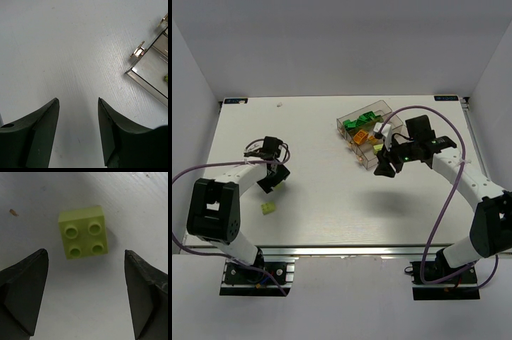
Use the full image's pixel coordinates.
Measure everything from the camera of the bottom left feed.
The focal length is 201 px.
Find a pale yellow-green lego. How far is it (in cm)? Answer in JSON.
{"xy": [82, 232], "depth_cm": 13.9}
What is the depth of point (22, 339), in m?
0.098
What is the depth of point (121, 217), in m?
0.158
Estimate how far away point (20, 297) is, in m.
0.095
